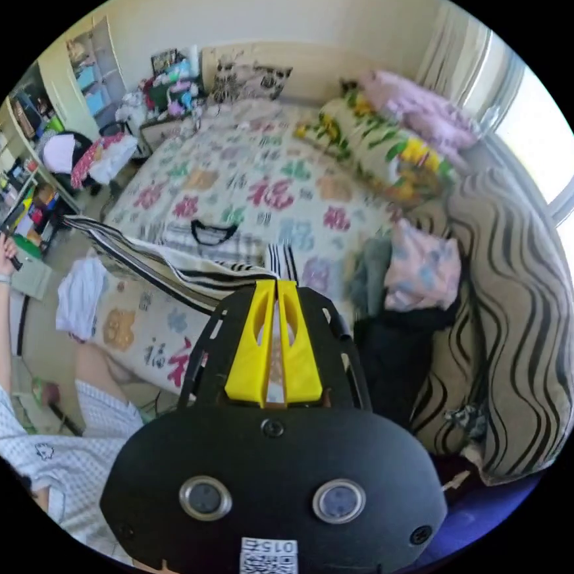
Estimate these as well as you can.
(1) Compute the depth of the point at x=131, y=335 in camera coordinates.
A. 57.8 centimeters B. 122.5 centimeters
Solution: A
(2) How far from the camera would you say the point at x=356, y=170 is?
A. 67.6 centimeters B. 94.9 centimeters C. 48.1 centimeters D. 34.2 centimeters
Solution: B
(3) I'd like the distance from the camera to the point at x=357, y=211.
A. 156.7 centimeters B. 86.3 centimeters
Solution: B
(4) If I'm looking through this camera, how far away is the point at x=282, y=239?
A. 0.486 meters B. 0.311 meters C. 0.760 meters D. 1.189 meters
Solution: C
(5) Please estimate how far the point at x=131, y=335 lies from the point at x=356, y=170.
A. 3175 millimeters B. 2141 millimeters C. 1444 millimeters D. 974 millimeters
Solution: C
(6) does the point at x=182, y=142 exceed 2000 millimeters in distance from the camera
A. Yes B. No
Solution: B
